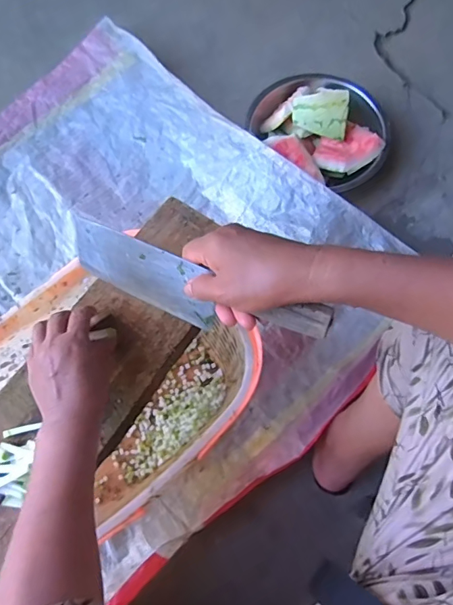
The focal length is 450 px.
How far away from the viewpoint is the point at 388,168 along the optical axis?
0.913 metres

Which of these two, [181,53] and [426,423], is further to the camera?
[181,53]

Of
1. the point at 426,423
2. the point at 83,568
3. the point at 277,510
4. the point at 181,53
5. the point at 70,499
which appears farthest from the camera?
the point at 181,53

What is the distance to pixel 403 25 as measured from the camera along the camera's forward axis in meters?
1.031

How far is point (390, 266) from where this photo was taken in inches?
12.48

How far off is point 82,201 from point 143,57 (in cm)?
33.8

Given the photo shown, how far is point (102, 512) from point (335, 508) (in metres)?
0.363

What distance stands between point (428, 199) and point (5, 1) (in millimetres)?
1037

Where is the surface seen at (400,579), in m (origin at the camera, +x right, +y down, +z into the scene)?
(0.140, 0.223, 0.368)

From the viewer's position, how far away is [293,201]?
80.1cm

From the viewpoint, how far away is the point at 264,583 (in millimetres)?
665

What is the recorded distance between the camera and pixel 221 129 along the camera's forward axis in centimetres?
85.8

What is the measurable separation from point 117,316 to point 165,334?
6.4 cm

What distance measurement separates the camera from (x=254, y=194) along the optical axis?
82.6cm

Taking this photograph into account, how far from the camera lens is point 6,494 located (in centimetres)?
46.9

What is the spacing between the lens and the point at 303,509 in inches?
27.56

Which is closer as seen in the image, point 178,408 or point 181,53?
point 178,408

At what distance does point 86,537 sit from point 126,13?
3.564 ft

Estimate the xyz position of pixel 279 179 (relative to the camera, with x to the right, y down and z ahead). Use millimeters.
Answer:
(93, -218, 804)

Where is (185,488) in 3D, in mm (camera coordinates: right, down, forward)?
(-65, 291, 699)

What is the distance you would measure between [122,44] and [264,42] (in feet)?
1.026

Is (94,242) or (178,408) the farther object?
(178,408)

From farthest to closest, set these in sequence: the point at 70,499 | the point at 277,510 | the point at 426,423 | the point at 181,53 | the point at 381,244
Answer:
the point at 181,53 > the point at 381,244 > the point at 277,510 > the point at 426,423 > the point at 70,499
